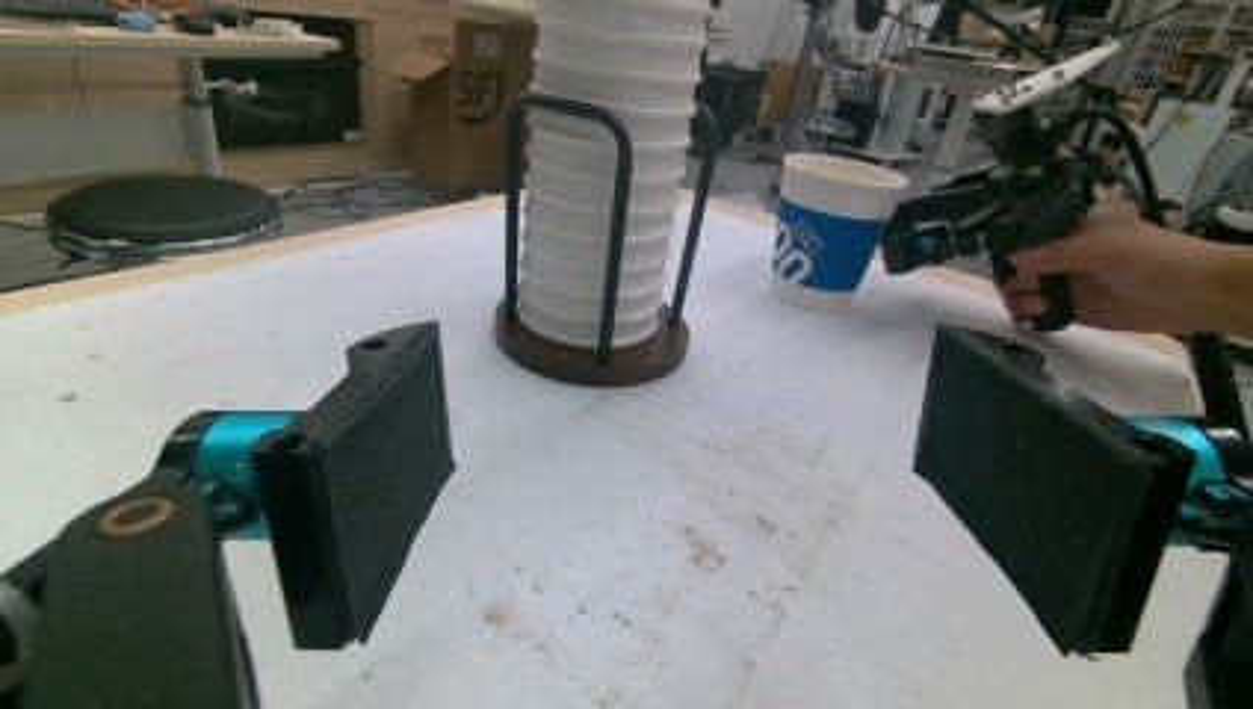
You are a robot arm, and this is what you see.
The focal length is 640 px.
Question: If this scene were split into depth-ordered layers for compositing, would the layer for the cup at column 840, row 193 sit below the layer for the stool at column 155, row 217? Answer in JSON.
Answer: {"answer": "no"}

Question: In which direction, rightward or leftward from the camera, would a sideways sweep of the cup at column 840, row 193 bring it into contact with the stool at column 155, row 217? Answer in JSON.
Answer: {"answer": "leftward"}

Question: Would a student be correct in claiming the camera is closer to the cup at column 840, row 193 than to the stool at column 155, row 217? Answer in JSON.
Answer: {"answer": "yes"}

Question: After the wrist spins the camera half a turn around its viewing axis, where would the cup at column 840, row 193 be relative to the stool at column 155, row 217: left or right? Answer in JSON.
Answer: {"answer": "left"}

